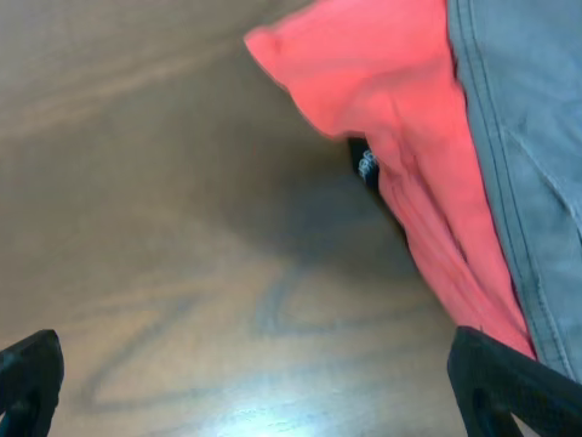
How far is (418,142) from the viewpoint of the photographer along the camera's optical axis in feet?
0.82

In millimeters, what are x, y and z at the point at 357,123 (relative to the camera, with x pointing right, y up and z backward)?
(43, 63, -267)

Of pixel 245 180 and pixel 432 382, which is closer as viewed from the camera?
pixel 432 382

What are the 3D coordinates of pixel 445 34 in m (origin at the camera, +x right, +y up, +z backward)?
(0.105, 0.126, -0.280)

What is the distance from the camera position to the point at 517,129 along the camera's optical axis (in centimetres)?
24.5

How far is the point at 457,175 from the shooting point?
9.56 inches

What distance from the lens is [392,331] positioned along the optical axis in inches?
9.88

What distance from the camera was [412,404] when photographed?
240 millimetres

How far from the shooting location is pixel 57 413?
0.844 ft

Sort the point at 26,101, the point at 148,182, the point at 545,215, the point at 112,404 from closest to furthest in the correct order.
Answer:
the point at 545,215 → the point at 112,404 → the point at 148,182 → the point at 26,101

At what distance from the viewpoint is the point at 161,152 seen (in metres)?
0.30

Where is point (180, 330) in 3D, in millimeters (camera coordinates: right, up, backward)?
(-76, -77, -264)

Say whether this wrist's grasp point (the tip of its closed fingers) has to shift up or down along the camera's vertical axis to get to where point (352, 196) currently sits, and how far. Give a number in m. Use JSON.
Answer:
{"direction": "up", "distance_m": 0.050}

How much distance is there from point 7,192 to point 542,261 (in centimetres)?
38.4

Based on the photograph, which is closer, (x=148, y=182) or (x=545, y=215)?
(x=545, y=215)

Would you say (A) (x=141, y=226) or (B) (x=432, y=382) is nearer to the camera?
(B) (x=432, y=382)

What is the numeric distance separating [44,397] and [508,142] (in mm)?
258

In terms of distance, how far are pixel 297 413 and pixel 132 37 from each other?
0.33 metres

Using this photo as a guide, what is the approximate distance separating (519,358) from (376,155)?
0.19 metres

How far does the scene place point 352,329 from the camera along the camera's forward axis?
254 millimetres

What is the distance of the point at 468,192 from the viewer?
240 mm

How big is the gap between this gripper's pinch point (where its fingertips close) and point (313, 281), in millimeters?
171

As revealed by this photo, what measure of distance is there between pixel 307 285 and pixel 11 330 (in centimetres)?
22.5

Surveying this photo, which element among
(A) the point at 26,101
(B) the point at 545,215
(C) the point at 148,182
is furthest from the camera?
(A) the point at 26,101

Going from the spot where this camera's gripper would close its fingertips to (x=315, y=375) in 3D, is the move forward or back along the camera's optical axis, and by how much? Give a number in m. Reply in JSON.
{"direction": "forward", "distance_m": 0.154}

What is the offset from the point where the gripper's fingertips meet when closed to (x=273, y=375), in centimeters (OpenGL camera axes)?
(-0.2, -6.6, -15.7)
